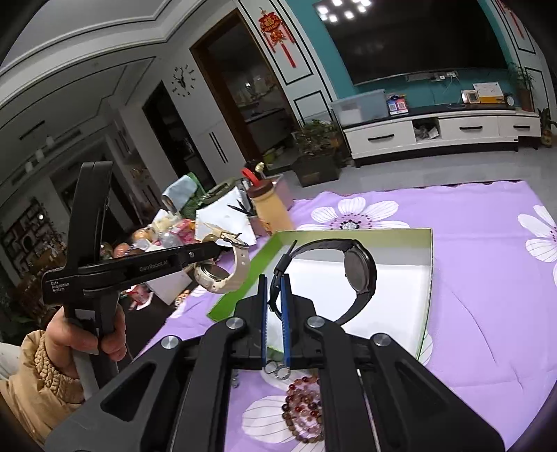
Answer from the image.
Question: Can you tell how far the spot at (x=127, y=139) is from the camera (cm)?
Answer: It's about 298.4 cm away.

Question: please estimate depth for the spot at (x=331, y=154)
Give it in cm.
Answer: I'd estimate 169.3 cm.

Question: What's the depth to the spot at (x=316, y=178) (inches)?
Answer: It's 73.5 in away.

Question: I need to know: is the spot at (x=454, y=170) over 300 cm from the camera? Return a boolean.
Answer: false

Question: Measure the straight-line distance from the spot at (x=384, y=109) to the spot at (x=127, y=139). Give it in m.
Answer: Estimated: 3.986 m.

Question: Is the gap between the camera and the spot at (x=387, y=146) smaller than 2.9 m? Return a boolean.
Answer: true

